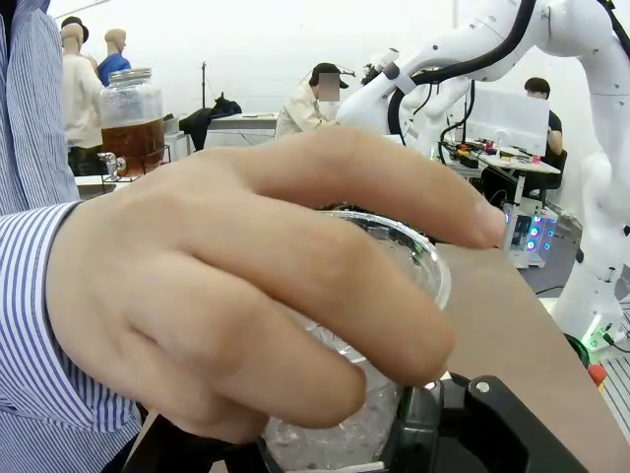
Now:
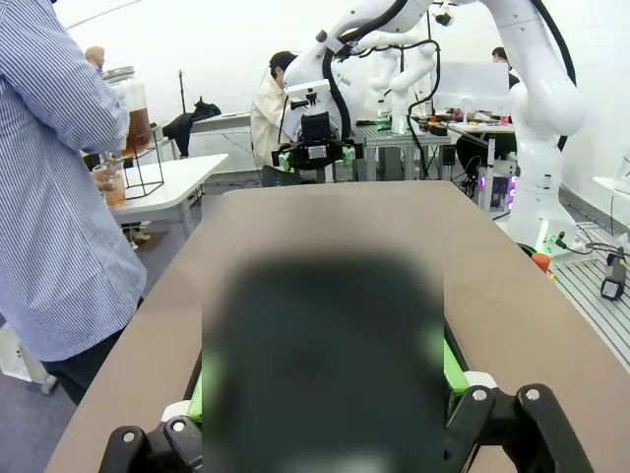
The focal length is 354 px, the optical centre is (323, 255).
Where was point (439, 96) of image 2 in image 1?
[473, 124]
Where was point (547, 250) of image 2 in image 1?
[593, 343]
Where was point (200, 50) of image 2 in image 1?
[227, 44]
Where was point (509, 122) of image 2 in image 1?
[541, 161]
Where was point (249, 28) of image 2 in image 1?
[280, 26]
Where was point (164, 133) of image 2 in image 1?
[181, 127]
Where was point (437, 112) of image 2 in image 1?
[467, 139]
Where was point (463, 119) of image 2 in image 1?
[495, 153]
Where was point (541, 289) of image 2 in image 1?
[602, 427]
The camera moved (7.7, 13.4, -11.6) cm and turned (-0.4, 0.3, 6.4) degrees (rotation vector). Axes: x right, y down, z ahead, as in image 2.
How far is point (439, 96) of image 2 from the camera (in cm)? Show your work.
Match in image 1: (473, 124)
Lens distortion: too large to triangulate
Depth by eye ≈ 243.5 cm
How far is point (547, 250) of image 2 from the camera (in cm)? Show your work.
Match in image 1: (593, 343)
Lens distortion: too large to triangulate
Depth by eye ≈ 71.8 cm
